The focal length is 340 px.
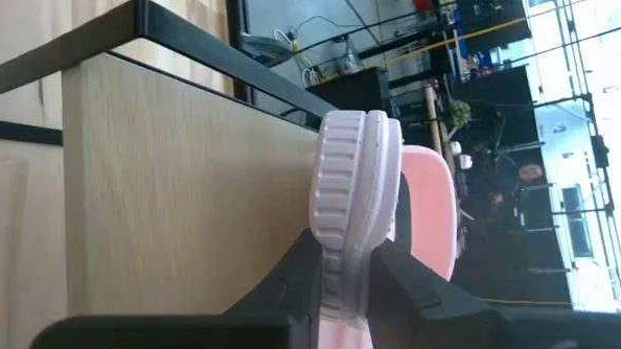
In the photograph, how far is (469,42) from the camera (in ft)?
7.93

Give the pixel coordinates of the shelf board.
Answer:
(187, 180)

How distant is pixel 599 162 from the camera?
2894 millimetres

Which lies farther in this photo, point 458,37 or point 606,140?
point 606,140

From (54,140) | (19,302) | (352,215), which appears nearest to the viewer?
(352,215)

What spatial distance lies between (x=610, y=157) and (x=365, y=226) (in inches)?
149.69

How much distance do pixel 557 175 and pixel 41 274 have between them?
3.69m

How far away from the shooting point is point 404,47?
9.290 ft

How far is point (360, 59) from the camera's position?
9.855 feet

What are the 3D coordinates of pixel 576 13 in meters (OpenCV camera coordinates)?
(2.428, -1.472, 3.075)

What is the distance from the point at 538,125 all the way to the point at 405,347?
12.103 ft

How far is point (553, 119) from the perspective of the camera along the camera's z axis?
3055 millimetres

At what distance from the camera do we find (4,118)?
20.0 centimetres

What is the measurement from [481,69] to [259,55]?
10.882 feet

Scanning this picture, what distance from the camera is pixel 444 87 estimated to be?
260.7cm

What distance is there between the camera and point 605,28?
9.743 ft

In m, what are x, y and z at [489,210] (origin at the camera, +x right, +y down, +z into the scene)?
(1.560, 0.314, 2.917)

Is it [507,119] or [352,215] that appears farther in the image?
[507,119]
